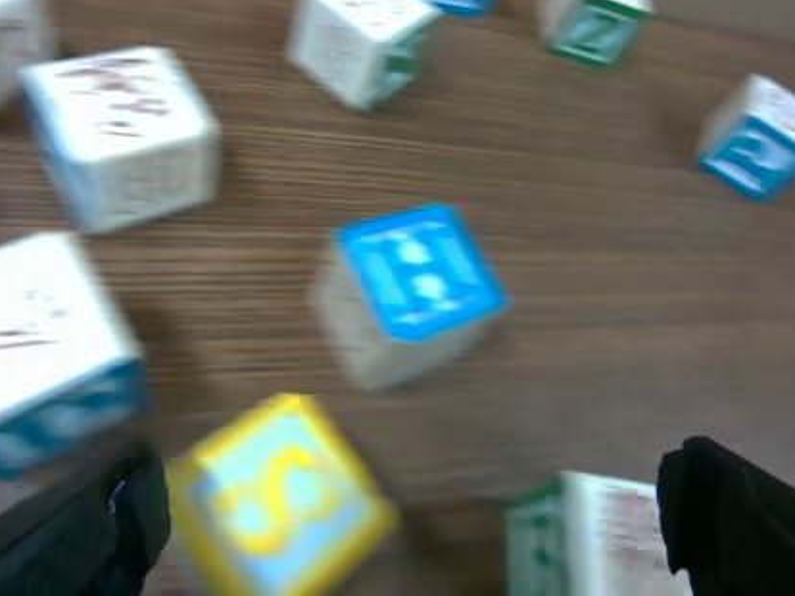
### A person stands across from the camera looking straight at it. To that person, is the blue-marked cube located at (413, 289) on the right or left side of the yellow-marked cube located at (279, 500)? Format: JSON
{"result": "left"}

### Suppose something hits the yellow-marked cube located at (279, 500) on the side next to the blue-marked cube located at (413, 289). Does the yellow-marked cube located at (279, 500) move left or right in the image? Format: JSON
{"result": "left"}

